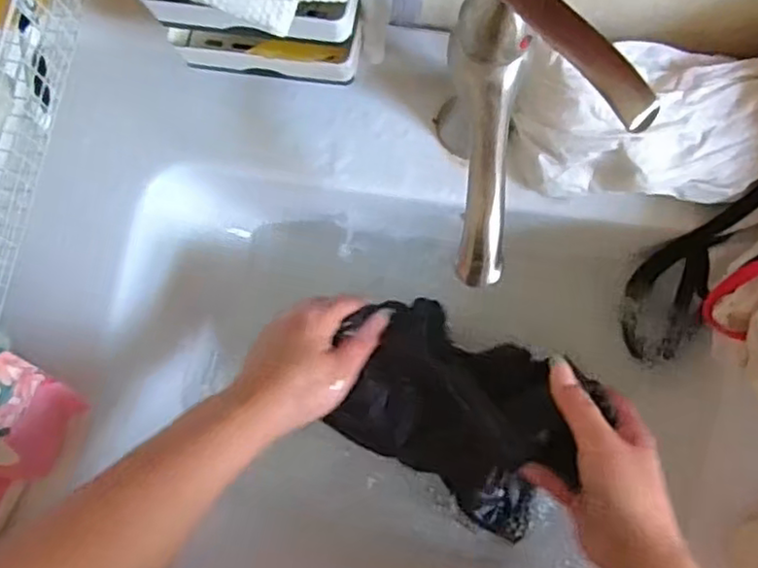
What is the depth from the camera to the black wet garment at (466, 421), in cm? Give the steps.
Edge pixels: (339, 325), (579, 487)
Physical size parallel to the image plane ≈ 21.2 cm
Apparent size = √((579 − 339)² + (487 − 325)²) = 290 px
Focal length ≈ 650 px
Distance from the camera = focal length × physical size ÷ apparent size = 650 × 21.2 ÷ 290 = 47.5 cm
